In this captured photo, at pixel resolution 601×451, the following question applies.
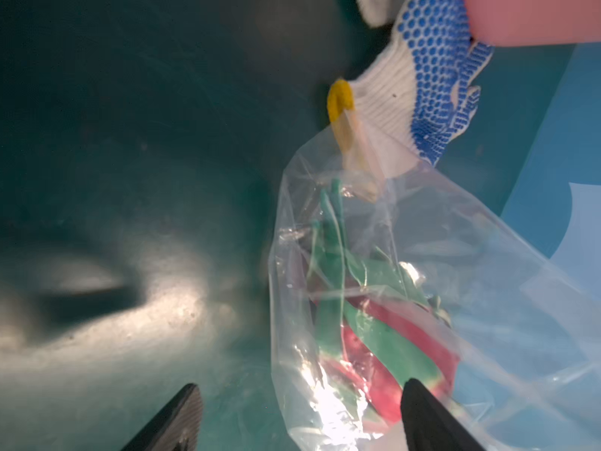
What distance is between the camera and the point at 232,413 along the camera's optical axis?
16.7cm

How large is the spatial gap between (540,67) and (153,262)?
51.2cm

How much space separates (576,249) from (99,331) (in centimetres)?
69.2

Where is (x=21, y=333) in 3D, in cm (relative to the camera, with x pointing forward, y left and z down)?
(8.3, 9.4, 3.4)

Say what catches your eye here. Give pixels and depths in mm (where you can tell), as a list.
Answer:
- dotted white glove (423, 90): 143 mm
- dragon fruit (384, 335)

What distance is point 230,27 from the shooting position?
0.096m

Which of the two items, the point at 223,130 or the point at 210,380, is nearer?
the point at 223,130

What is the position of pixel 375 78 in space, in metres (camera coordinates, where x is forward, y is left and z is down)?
(0.135, -0.039, -0.071)

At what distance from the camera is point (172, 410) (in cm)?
7.4

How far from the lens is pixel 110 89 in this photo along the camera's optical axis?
80 mm

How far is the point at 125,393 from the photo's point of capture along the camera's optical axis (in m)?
0.113

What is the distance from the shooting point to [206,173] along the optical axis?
10.6cm

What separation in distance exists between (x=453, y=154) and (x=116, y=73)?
283 millimetres

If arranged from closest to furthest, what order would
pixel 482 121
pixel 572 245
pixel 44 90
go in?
pixel 44 90
pixel 482 121
pixel 572 245

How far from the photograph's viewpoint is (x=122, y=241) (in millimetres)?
94

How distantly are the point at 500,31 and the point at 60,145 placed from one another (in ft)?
0.729

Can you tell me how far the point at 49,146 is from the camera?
0.245 feet

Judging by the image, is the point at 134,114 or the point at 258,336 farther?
the point at 258,336
